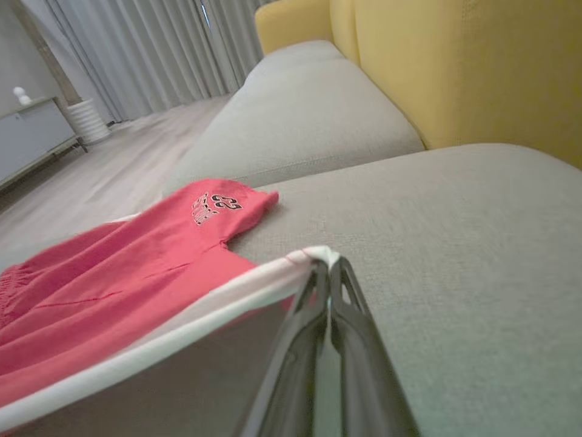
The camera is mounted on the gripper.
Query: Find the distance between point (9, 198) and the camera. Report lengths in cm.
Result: 230.5 centimetres
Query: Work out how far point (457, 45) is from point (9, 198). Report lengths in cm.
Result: 292.8 centimetres
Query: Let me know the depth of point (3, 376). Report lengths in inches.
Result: 8.3 inches
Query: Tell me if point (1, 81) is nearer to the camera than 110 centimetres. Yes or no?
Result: no
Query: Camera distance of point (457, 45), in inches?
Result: 17.4 inches
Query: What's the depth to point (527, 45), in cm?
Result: 40.4 centimetres
